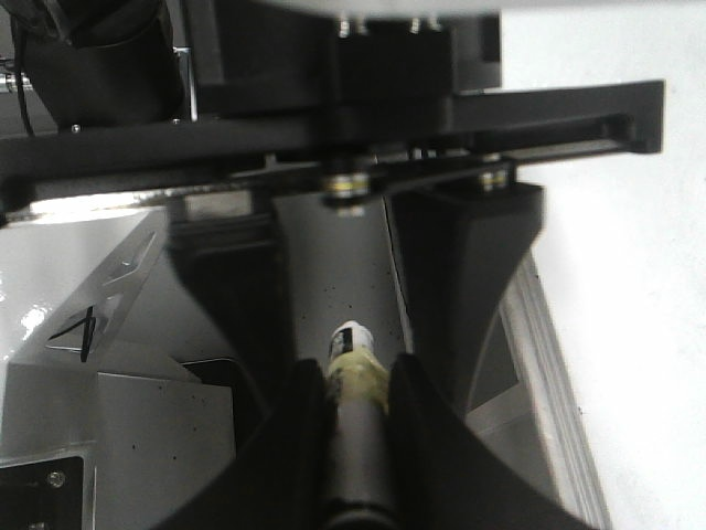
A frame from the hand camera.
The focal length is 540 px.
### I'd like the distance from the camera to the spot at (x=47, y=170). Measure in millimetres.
Depth: 94 mm.

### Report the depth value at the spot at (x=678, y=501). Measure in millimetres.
It's roughly 213 mm from the lens.

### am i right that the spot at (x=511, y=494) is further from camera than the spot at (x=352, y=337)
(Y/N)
N

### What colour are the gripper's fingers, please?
The gripper's fingers are black.

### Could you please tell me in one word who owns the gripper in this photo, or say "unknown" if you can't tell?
Unknown

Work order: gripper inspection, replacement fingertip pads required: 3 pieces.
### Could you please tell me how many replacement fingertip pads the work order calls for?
3 pieces

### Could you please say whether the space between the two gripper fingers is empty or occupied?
Occupied, by a slim object

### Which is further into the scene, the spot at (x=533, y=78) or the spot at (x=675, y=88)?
The farther one is the spot at (x=533, y=78).

